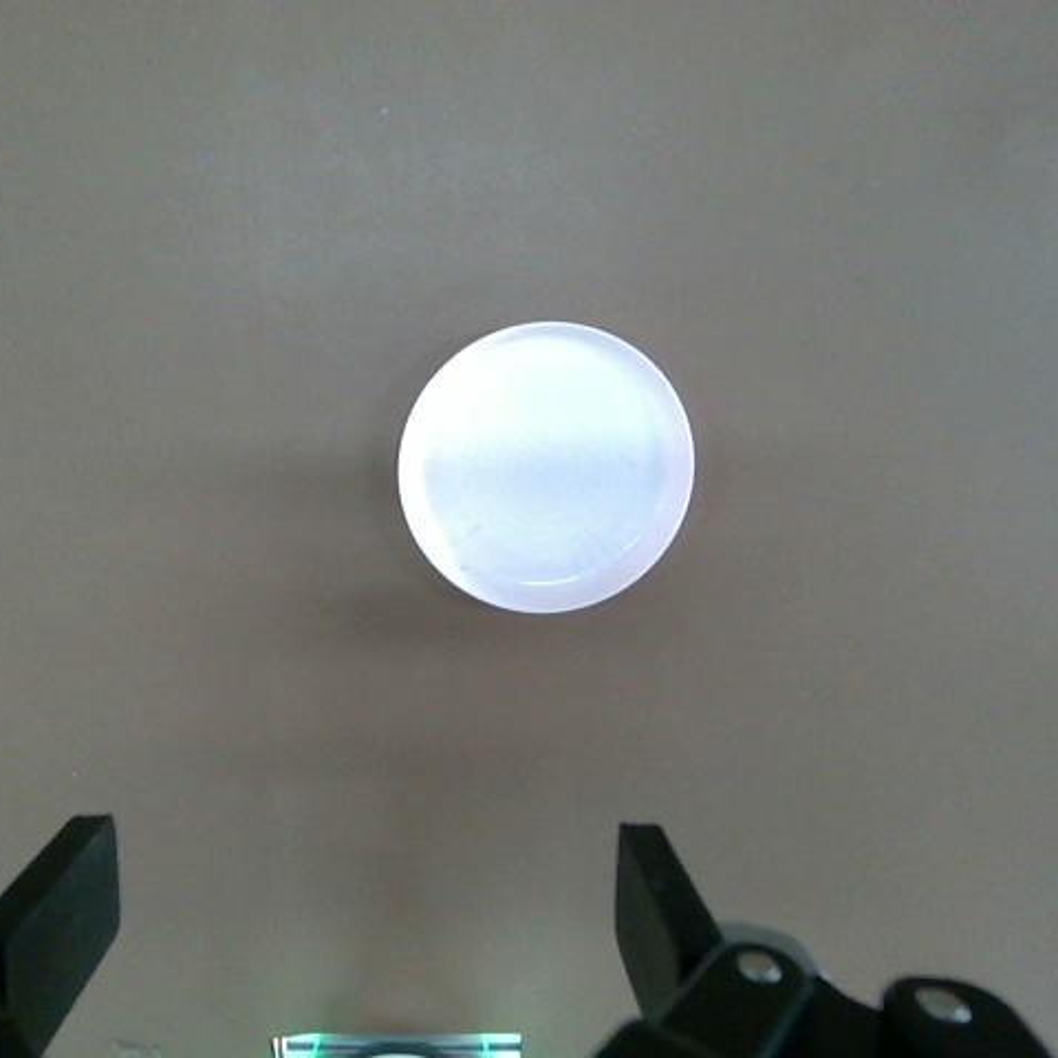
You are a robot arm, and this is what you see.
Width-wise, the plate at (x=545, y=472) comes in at 184 mm.
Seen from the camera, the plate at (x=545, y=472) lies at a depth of 545 mm.
